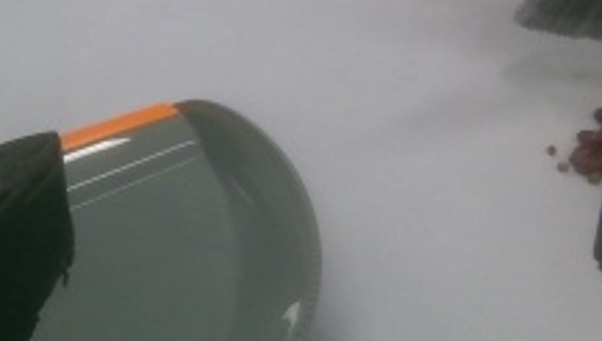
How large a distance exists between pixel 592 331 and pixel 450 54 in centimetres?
17.5

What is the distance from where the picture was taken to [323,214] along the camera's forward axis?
0.23 metres

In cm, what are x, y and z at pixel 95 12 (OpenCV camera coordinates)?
(-11.4, -8.8, 32.4)

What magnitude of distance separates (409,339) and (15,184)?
5.73 inches

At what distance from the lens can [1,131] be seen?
241 millimetres

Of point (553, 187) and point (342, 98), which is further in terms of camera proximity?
point (342, 98)

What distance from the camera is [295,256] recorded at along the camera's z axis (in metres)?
0.21

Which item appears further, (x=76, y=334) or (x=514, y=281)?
(x=514, y=281)

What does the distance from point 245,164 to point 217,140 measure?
0.051 feet

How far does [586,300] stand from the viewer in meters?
0.21

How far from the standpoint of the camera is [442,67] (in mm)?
320

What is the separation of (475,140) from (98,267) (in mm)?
171

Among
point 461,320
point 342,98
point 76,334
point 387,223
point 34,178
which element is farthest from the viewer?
point 342,98

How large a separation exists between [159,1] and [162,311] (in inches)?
8.42

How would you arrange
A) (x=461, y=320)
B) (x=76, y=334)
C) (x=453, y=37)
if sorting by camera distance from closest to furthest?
(x=76, y=334) → (x=461, y=320) → (x=453, y=37)

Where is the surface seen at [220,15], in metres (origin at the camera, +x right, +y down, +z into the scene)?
(-0.046, -0.089, 0.336)

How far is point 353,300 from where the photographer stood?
200mm

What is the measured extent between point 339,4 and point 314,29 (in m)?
0.04

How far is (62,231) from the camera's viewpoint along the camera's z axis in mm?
84

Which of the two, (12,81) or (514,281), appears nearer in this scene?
(514,281)

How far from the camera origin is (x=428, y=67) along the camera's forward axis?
1.044 ft

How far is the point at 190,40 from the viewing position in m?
0.31

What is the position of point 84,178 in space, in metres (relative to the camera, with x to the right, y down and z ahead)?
(-0.080, 0.003, 0.219)
